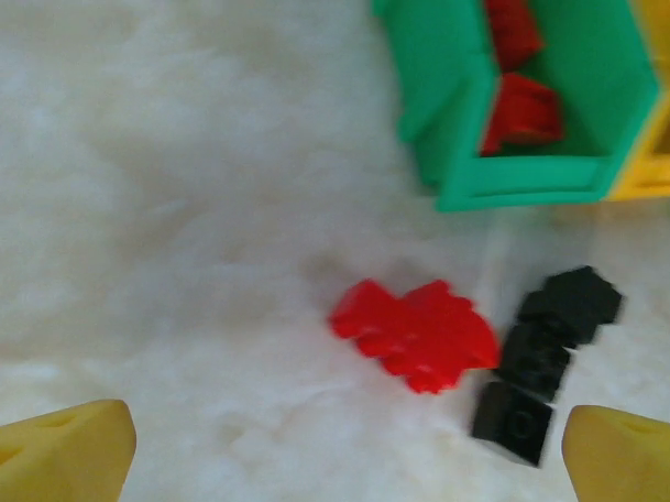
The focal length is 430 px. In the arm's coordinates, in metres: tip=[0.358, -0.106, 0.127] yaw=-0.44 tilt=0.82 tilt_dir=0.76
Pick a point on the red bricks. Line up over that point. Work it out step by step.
Red bricks: pixel (416, 334)
Where the gripper would land: (255, 411)
Gap right in the picture ≈ 0.065 m
Gap up in the picture ≈ 0.035 m
Picture right, in the arm's axes = (cos(yaw), sin(yaw)) = (cos(-0.44), sin(-0.44)) = (0.905, -0.426)
Picture up, in the arm's axes = (-sin(yaw), cos(yaw)) = (0.426, 0.905)
Move = gap right × picture right + gap up × picture up = 0.065 × (0.905, -0.426) + 0.035 × (0.426, 0.905) = (0.074, 0.004) m
New position = tip + move = (0.358, -0.106) + (0.074, 0.004) = (0.432, -0.102) m
Length of the move = √(0.074² + 0.004²) = 0.074 m
Lined up before moving (within 0.02 m)? 0.074 ≥ 0.02, so no
